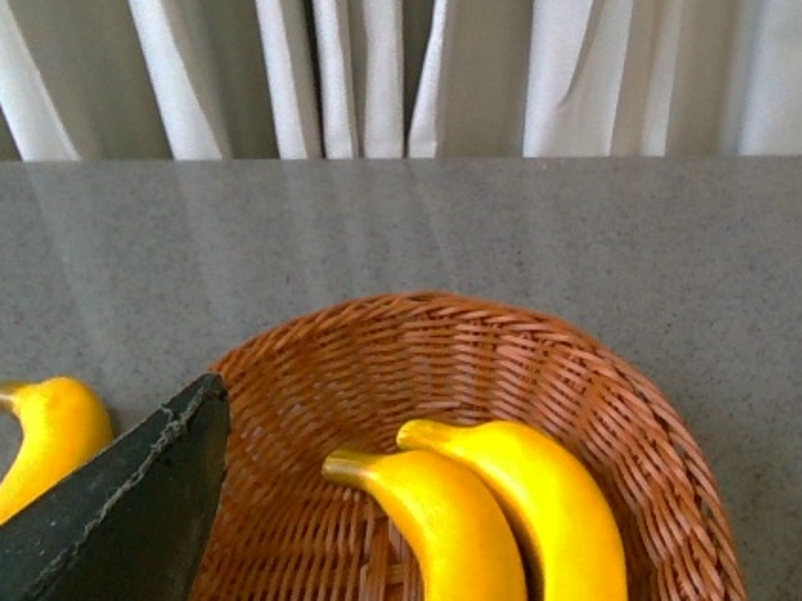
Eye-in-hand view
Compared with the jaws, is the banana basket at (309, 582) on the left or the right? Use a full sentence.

Relative to my fingers, the banana basket at (309, 582) is on my left.

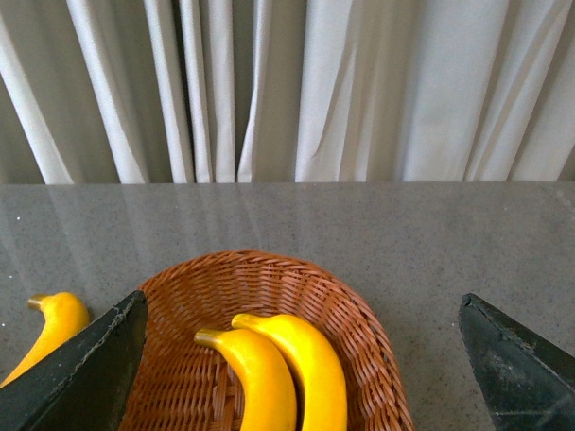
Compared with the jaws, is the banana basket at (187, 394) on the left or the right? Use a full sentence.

Relative to my fingers, the banana basket at (187, 394) is on my left.

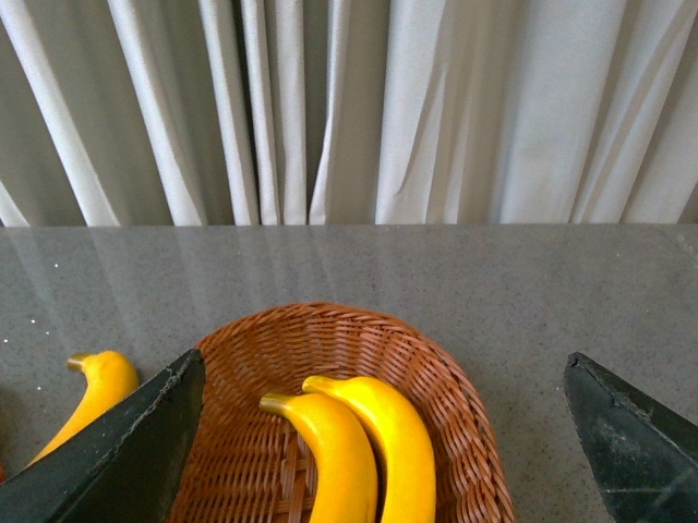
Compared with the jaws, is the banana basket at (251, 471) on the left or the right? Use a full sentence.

Relative to my fingers, the banana basket at (251, 471) is on my left.

